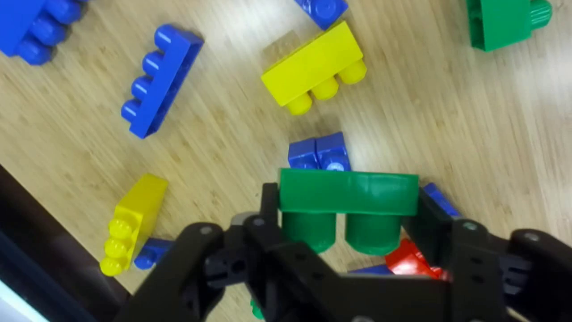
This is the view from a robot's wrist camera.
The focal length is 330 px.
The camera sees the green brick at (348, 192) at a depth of 143 mm.
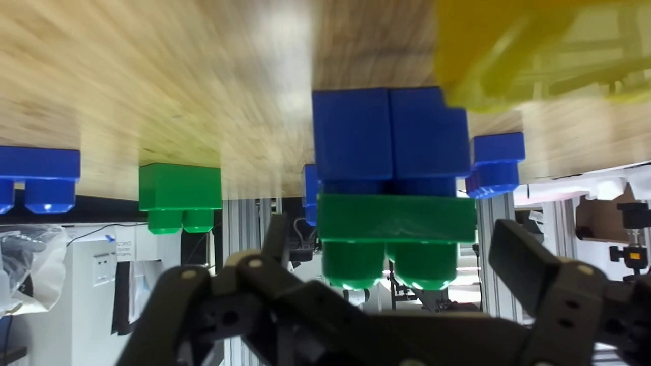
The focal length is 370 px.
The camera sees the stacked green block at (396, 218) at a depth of 142 mm.
